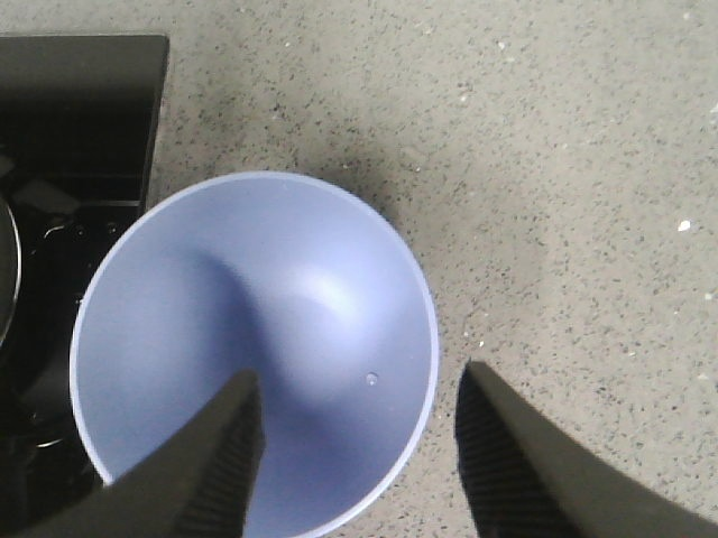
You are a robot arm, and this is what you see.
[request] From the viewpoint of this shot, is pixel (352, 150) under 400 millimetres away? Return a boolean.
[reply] true
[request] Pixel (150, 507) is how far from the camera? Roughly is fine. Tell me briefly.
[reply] Pixel (150, 507) sits about 68 millimetres away.
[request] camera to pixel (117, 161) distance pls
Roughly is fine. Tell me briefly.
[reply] 325 millimetres or so.
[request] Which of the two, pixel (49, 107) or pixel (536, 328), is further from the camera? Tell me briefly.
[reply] Pixel (49, 107), it's more distant.
